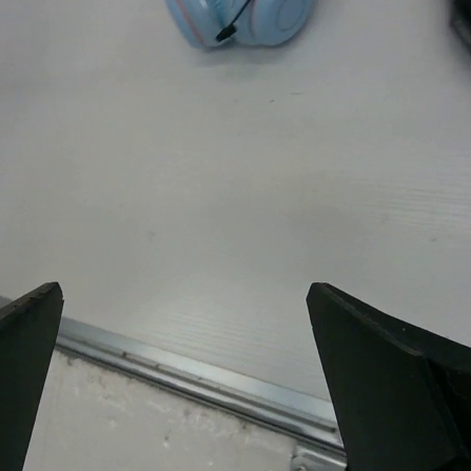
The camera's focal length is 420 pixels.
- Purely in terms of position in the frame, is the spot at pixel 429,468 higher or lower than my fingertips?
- Lower.
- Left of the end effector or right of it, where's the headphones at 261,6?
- Right.
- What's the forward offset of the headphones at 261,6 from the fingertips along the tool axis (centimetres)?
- 29.2cm.
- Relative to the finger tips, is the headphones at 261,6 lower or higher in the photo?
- Higher.
